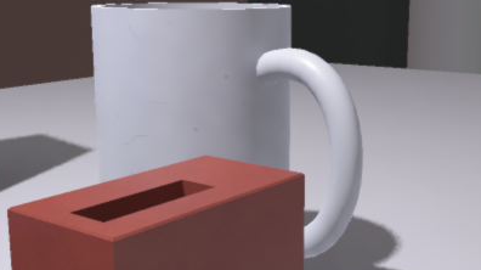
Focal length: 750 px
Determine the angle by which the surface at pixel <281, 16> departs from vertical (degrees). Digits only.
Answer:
0
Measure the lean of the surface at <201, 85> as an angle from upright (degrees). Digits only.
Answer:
0
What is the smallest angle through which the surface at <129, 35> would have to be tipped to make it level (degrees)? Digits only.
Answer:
90
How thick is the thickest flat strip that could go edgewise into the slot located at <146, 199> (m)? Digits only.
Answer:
0.01
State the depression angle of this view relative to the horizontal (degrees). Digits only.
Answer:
11
